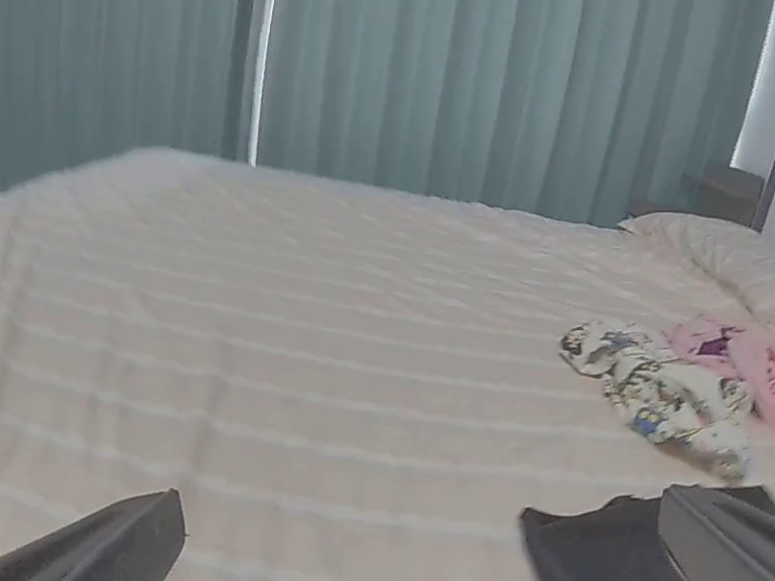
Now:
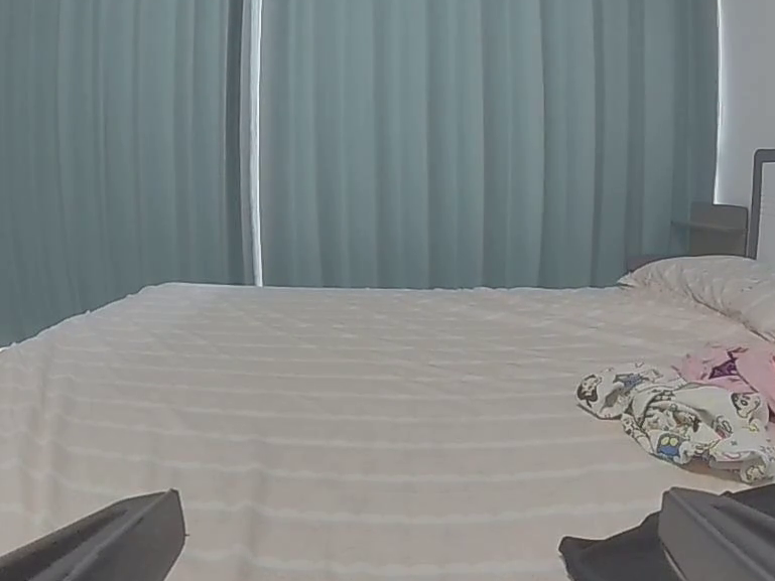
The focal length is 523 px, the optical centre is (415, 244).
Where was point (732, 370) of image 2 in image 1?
[722, 349]
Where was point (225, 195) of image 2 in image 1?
[229, 64]
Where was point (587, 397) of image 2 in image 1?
[570, 349]
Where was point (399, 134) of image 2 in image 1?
[422, 28]
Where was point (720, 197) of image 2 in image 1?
[738, 161]
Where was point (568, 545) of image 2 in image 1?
[529, 517]
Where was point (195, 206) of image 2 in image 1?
[195, 71]
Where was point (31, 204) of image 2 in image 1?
[26, 50]
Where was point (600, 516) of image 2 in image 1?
[564, 486]
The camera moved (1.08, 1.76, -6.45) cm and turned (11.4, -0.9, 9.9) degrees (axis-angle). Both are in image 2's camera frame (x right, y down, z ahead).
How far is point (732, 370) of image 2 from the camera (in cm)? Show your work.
Match in image 1: (722, 349)
Lens distortion: too large to triangulate
Estimated depth ≈ 77.6 cm
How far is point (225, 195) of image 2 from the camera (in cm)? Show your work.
Match in image 1: (229, 64)
Lens distortion: too large to triangulate
Estimated depth ≈ 187.3 cm
